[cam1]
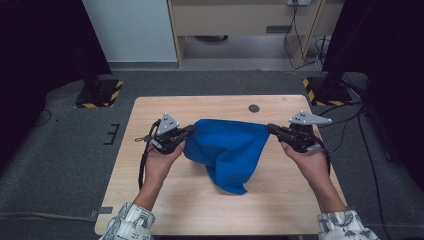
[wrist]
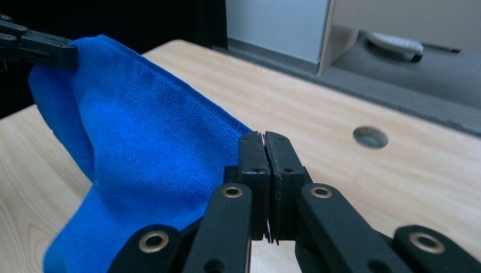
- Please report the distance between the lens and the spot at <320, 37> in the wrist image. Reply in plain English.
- The distance from the camera to the spot at <320, 37> in the wrist image is 145.4 centimeters.
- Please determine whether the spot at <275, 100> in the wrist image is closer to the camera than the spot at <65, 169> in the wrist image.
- No
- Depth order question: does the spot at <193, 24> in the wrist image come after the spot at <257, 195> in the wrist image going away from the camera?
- Yes
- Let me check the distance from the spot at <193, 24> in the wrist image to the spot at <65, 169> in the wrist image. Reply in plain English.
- distance from the spot at <193, 24> in the wrist image to the spot at <65, 169> in the wrist image is roughly 142.8 centimeters
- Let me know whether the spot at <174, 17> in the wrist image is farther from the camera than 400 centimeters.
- No
